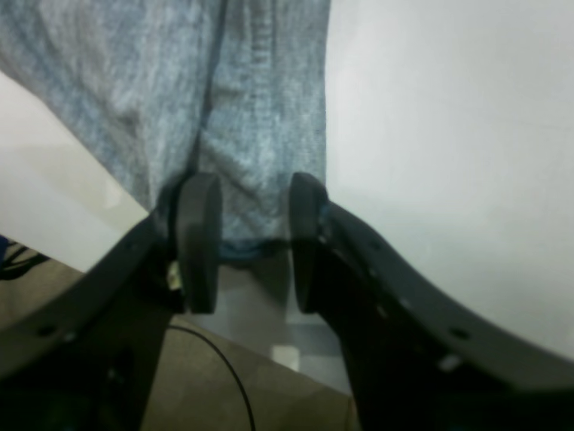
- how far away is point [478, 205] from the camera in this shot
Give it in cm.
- About 12.2cm from the camera.
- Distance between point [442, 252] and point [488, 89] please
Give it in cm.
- I get 5.9cm.
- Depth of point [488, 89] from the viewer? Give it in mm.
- Maybe 116mm.
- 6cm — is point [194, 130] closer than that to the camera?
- no
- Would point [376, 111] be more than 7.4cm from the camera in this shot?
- yes
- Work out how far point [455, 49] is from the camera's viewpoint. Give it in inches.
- Approximately 4.5in.
